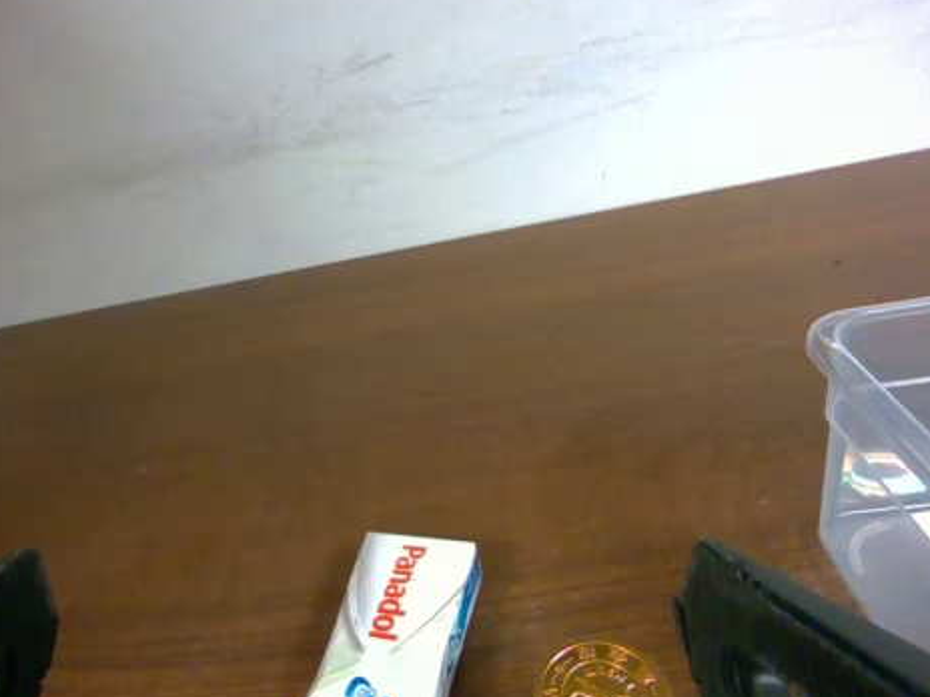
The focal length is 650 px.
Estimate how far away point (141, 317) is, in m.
0.626
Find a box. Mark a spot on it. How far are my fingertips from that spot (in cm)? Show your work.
Where the fingertips would meet: pixel (366, 580), depth ≈ 9.5 cm
Box: pixel (391, 659), depth ≈ 23.2 cm
Forward = object depth − fingertip depth = 23.2 − 9.5 = 13.7 cm
Right of the fingertips ≈ 0.7 cm
Down from the fingertips ≈ 7.7 cm
Total distance = √(forward² + right² + down²) = √(13.7² + 0.7² + 7.7²) = 15.7 cm
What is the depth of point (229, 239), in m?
0.632
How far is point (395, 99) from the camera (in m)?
0.559
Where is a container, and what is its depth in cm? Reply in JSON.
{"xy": [912, 357], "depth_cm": 22.9}
